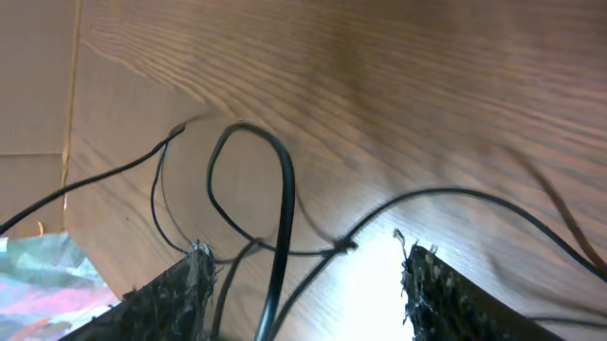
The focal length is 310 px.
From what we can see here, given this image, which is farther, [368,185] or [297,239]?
[297,239]

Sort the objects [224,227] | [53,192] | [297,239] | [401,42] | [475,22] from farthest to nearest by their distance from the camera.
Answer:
1. [53,192]
2. [224,227]
3. [297,239]
4. [401,42]
5. [475,22]

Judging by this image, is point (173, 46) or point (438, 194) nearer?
point (438, 194)

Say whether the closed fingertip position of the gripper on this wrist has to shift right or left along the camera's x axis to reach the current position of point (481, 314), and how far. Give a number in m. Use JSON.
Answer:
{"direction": "right", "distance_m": 0.035}

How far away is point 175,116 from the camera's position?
0.455 m

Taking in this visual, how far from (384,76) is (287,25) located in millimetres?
126

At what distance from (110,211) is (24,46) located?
36.0cm

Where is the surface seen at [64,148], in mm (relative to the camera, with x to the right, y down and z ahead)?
(-554, -48, 715)

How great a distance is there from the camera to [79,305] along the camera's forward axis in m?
0.909

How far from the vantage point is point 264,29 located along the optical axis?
345 mm

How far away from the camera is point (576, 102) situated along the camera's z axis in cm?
19.7

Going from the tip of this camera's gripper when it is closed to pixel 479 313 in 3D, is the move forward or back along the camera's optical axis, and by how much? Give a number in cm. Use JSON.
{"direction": "back", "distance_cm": 3.6}

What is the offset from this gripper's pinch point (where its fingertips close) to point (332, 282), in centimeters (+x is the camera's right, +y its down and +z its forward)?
(3.3, 8.2, 22.0)

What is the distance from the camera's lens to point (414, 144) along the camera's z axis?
0.258m

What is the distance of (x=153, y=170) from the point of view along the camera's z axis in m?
0.503

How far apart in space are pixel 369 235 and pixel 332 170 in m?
0.071

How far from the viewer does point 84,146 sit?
66.1cm

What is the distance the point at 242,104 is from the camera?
372 mm

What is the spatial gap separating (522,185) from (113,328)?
0.250m

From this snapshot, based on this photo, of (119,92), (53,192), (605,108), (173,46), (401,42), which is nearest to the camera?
(605,108)

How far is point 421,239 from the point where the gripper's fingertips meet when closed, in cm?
19.6

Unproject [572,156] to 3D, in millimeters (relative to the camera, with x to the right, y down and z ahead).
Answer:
(178, -8, 200)

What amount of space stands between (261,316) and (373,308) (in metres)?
0.153

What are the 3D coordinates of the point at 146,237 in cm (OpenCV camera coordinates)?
(-26.7, 11.9, 53.2)

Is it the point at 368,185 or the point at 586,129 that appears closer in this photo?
the point at 586,129

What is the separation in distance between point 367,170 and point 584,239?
0.157m

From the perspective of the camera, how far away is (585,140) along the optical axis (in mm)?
195
